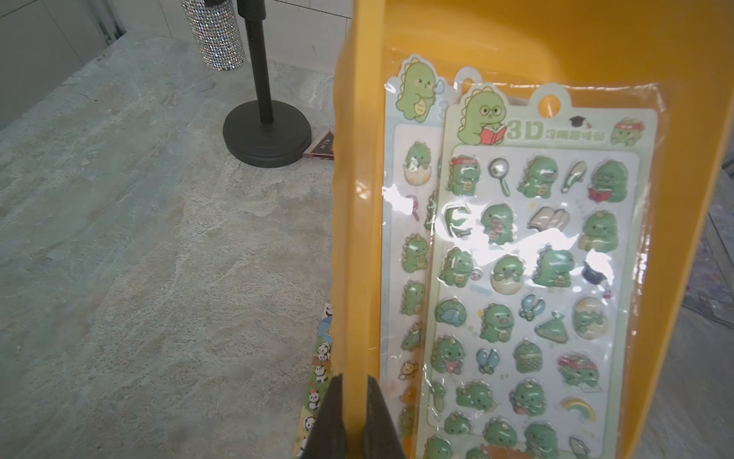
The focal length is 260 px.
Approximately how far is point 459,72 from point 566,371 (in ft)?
0.502

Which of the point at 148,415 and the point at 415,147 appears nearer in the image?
the point at 415,147

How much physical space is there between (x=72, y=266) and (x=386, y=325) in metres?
0.279

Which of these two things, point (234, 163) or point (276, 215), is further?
point (234, 163)

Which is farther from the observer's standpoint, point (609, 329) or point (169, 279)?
point (169, 279)

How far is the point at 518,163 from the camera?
0.400 feet

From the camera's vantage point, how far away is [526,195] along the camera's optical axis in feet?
0.405

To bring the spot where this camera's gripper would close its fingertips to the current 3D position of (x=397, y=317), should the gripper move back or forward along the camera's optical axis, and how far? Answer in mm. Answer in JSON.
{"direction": "forward", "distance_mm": 44}

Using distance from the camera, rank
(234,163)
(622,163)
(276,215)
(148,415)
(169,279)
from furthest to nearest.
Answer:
(234,163), (276,215), (169,279), (148,415), (622,163)

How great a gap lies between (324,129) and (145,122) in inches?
8.65

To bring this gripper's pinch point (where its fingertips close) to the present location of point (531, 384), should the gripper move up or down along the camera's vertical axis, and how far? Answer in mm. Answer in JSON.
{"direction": "down", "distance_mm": 22}

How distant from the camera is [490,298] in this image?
0.132 metres

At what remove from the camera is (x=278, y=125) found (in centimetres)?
32.5

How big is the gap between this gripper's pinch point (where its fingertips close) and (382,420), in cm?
3.4

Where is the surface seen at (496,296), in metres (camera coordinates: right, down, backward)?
(0.071, 0.028, -0.132)

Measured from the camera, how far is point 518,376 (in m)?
0.136

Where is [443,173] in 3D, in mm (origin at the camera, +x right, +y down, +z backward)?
(41, -29, -126)

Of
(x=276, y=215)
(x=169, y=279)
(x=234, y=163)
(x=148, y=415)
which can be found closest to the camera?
(x=148, y=415)

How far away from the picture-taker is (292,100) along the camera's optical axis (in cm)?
38.3

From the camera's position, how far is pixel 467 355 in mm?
138

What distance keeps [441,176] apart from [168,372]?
0.767ft

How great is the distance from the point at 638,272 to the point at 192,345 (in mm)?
291

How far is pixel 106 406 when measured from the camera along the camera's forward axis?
180mm

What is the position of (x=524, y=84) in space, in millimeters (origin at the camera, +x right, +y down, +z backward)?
(90, -77, -139)

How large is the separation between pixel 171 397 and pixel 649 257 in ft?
0.996

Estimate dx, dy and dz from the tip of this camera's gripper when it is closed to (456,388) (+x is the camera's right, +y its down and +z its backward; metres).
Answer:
(0.054, 0.027, -0.046)

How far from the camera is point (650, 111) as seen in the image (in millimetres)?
117
